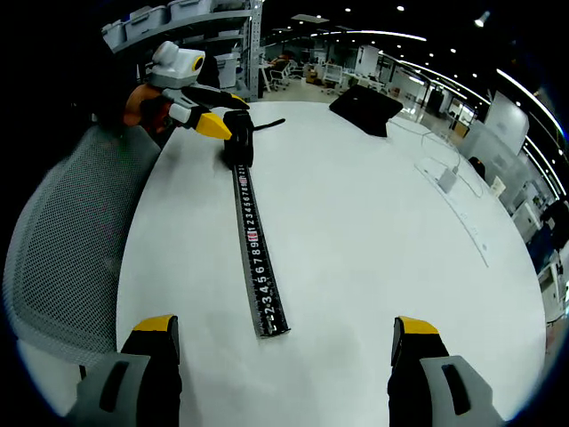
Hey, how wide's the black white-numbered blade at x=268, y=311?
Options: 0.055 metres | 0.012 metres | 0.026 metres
0.026 metres
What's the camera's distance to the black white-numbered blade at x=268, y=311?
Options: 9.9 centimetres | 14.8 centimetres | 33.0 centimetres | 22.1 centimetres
14.8 centimetres
